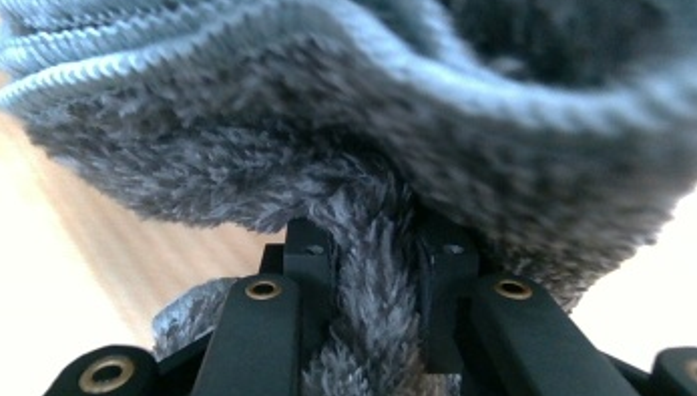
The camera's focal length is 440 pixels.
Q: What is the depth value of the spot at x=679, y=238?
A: 152mm, roughly.
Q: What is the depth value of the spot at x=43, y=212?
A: The spot at x=43, y=212 sits about 149mm away.
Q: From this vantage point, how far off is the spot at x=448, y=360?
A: Around 79mm.
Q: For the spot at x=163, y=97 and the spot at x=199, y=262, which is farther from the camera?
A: It's the spot at x=199, y=262.
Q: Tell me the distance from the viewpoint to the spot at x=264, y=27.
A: About 70mm from the camera.
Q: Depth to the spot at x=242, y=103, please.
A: Maybe 81mm.
